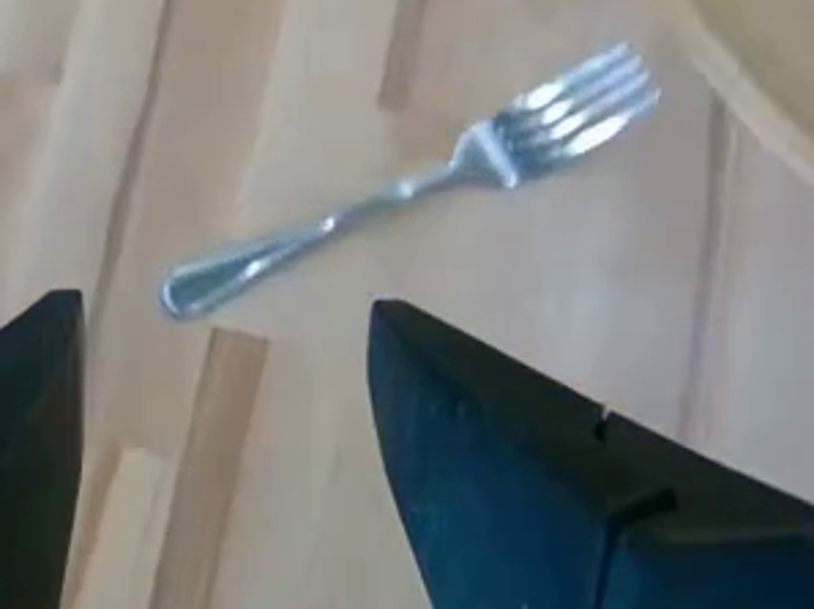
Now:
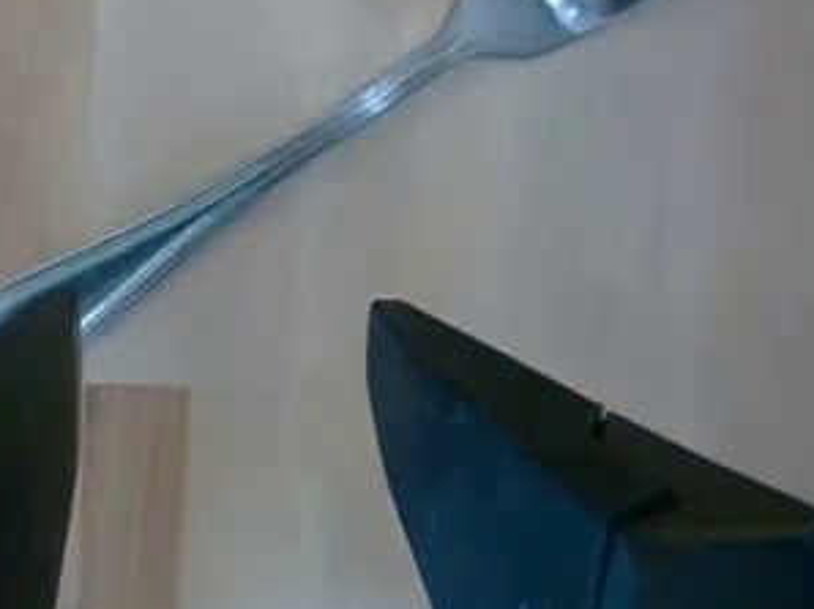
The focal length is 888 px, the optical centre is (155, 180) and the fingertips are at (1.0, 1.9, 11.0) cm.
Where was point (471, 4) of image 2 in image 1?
[458, 157]
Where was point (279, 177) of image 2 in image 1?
[343, 230]
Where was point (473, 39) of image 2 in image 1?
[460, 172]
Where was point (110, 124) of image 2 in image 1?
[254, 187]
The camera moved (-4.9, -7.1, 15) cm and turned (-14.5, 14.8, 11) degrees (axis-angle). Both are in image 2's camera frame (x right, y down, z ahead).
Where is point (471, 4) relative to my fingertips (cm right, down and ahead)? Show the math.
In image 1: (458, 157)
Lens distortion: small
Corrected for the turn = (458, 157) rotated by (14.5, -14.8, -11) degrees = (194, -103)
Parallax in x = 194 − 471 = -277 px
Pixels from centre = 194 − 155 = 39 px
Depth = (focal length × move right − pixels from centre × move ahead) ÷ parallax = (888 × (-4.9) − 39 × 15) ÷ (-277) = (-4351.2 − 585) ÷ (-277) = -4936.2 ÷ (-277) = 17.8 cm
Right of the camera = (x − centre x) × depth ÷ focal length = (471 − 155) × 17.8 ÷ 888 = 6.3 cm
Down from the camera = (y − centre y) × depth ÷ focal length = (4 − 180) × 17.8 ÷ 888 = -3.5 cm
Offset = (right, down, depth) − fingertips = (6.3, -3.5, 17.8) − (1.0, 1.9, 11.0) = (5.3, -5.4, 6.8) cm
Between the fingers? no
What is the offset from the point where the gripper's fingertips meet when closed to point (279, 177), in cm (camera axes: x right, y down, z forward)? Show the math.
In image 1: (343, 230)
Lens distortion: small
Corrected for the turn = (343, 230) rotated by (14.5, -14.8, -11) degrees = (97, -11)
Parallax in y = -11 − 177 = -188 px
Pixels from centre = -11 − 180 = -191 px
Depth = (focal length × move down − pixels from centre × move ahead) ÷ parallax = (888 × (-7.1) − (-191) × 15) ÷ (-188) = (-6304.8 − (-2865)) ÷ (-188) = -3439.8 ÷ (-188) = 18.3 cm
Right of the camera = (x − centre x) × depth ÷ focal length = (279 − 155) × 18.3 ÷ 888 = 2.6 cm
Down from the camera = (y − centre y) × depth ÷ focal length = (177 − 180) × 18.3 ÷ 888 = -0.1 cm
Offset = (right, down, depth) − fingertips = (2.6, -0.1, 18.3) − (1.0, 1.9, 11.0) = (1.6, -2.0, 7.3) cm
Between the fingers? no
